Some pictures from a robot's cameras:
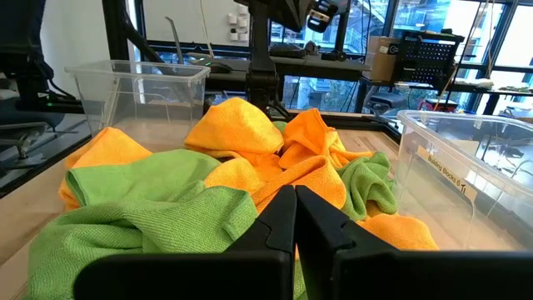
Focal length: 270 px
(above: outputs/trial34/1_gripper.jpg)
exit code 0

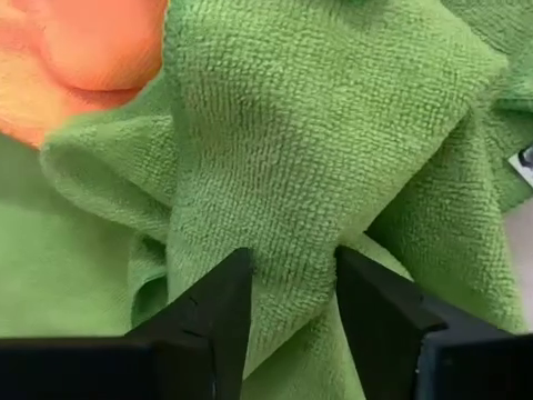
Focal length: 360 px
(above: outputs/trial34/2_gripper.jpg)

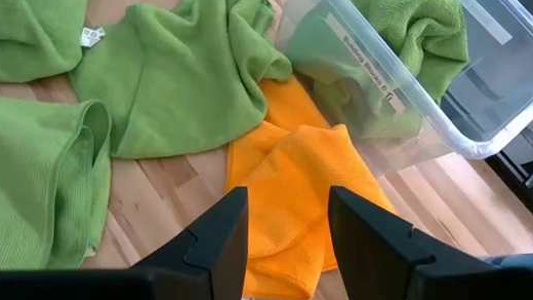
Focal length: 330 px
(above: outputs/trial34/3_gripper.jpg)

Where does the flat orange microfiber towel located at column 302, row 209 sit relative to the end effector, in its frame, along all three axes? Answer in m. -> 0.030 meters right, 0.122 meters down, 0.191 meters forward
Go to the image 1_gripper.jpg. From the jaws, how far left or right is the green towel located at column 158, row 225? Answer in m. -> 0.089 meters left
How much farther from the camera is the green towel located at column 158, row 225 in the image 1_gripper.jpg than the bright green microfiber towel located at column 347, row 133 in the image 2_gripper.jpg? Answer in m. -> 0.091 meters
